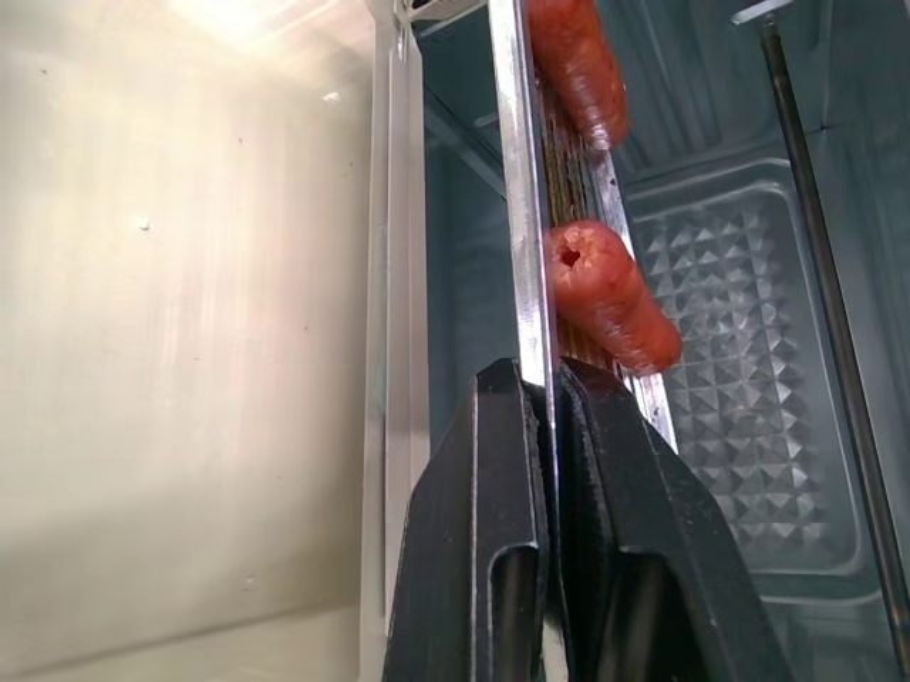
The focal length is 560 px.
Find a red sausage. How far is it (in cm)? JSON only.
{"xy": [599, 284], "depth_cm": 10.1}
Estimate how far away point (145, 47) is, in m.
0.178
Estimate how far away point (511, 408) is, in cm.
7.4
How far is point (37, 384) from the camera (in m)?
0.130
